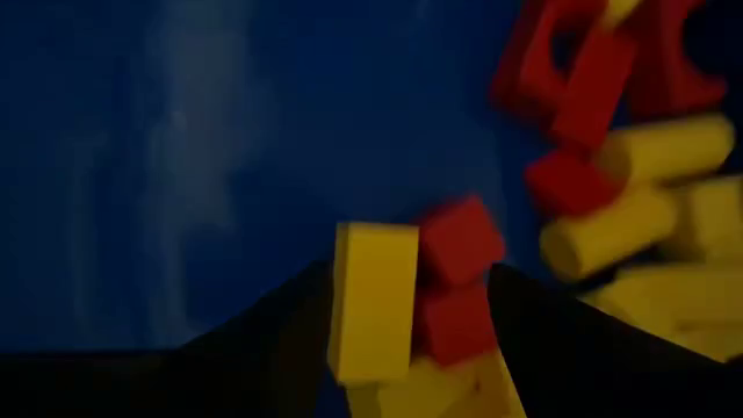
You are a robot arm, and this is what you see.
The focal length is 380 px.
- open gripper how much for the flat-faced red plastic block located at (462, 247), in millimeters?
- Probably around 31 mm.
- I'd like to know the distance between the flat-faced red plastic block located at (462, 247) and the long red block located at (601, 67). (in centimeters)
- My estimate is 11 cm.
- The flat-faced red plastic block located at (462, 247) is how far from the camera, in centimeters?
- Somewhere near 14 cm.
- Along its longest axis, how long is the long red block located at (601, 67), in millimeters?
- About 58 mm, I think.
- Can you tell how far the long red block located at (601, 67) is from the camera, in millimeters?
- Estimated at 176 mm.
